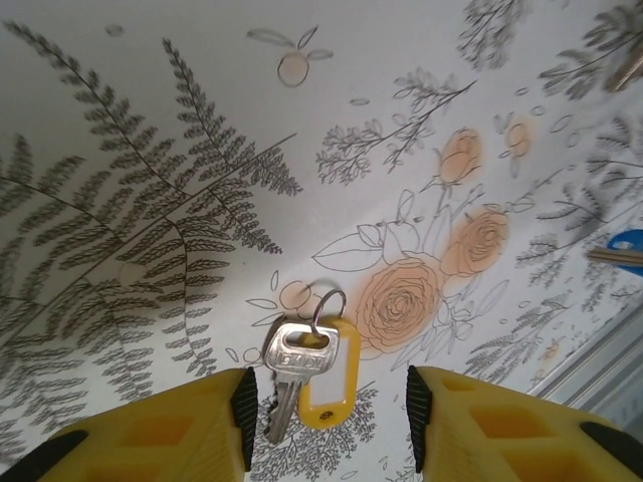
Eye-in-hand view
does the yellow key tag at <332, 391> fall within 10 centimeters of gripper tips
yes
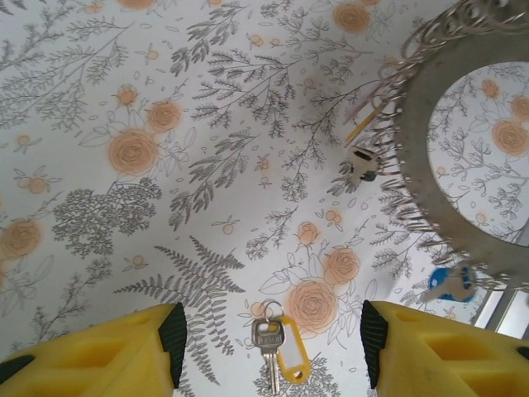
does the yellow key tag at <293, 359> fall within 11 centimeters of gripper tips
no
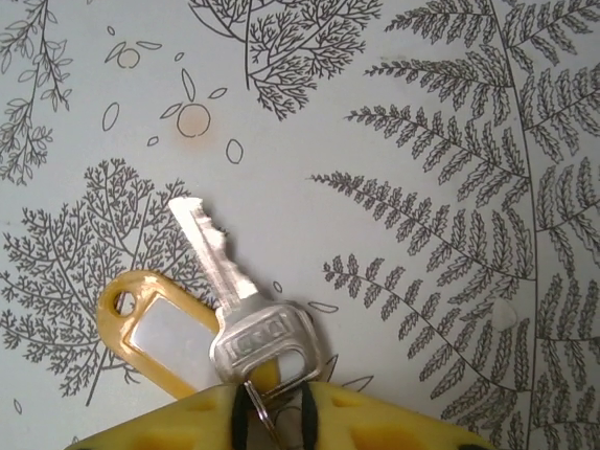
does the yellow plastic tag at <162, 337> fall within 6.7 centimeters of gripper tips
yes
